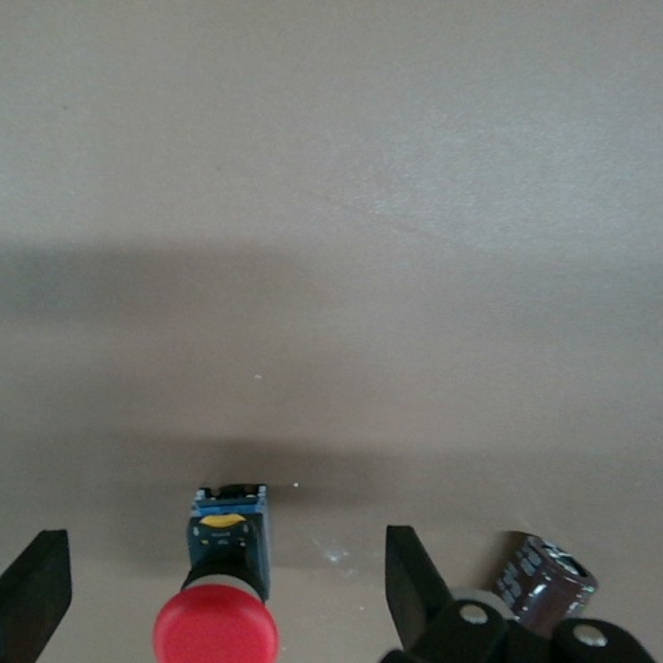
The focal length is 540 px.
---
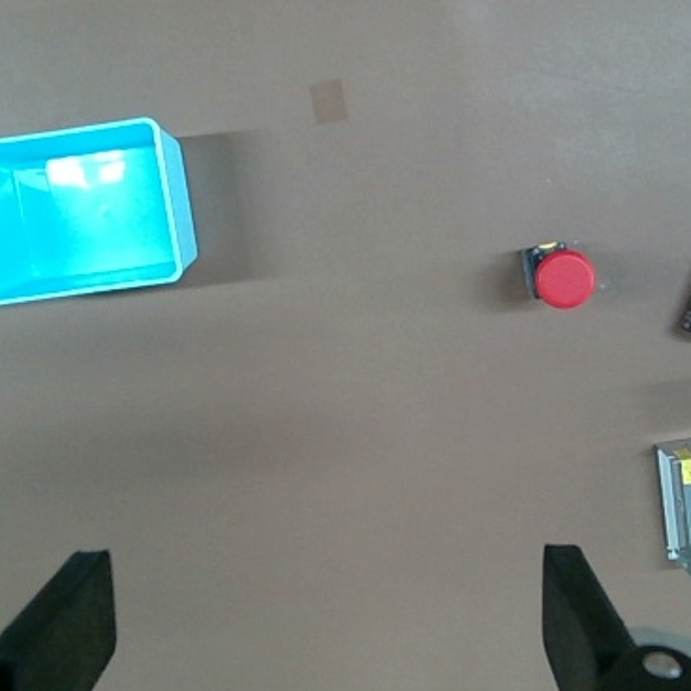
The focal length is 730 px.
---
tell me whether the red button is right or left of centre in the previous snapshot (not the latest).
left
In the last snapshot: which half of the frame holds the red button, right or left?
right
